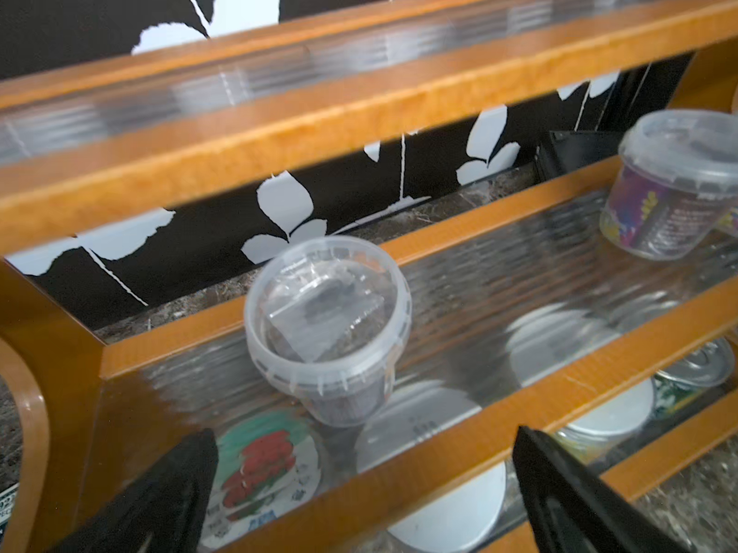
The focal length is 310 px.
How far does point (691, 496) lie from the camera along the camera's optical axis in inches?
9.81

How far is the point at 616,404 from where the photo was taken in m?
0.19

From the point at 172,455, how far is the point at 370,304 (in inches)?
2.90

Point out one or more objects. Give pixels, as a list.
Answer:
- middle-tier cup (328, 326)

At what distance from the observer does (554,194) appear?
24.9 cm

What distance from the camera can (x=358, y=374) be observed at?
10.6 cm

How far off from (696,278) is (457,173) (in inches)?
15.87

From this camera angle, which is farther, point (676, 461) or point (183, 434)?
point (676, 461)

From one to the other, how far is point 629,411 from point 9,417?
571mm

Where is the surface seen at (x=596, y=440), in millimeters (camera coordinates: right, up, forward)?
(130, -88, 182)

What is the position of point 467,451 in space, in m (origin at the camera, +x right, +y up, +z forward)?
(0.043, -0.072, 0.139)

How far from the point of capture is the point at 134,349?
0.631 ft

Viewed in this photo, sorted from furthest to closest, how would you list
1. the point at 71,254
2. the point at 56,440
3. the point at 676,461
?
1. the point at 71,254
2. the point at 676,461
3. the point at 56,440

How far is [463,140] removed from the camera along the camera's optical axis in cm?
51.4

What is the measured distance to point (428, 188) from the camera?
1.784ft

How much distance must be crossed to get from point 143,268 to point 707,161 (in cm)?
55.0

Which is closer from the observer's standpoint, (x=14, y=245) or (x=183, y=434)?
(x=14, y=245)

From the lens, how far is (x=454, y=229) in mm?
236
